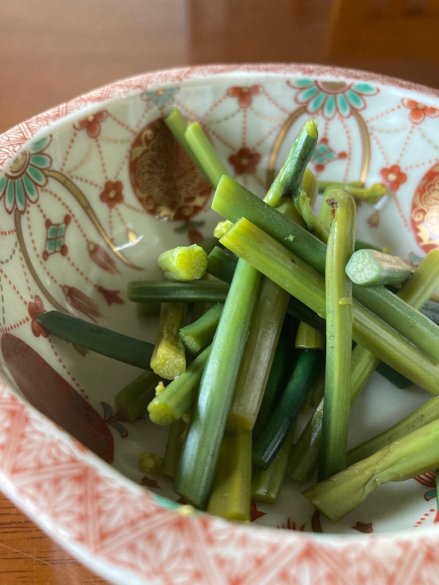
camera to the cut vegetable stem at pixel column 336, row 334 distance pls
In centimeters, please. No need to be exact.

9 centimeters

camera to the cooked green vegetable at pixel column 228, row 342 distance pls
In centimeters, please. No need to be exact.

9 centimeters

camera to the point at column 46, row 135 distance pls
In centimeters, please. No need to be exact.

10 centimeters

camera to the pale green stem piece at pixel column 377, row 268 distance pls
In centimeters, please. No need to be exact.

9 centimeters

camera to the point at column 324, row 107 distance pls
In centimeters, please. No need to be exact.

13 centimeters

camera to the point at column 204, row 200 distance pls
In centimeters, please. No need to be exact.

13 centimeters

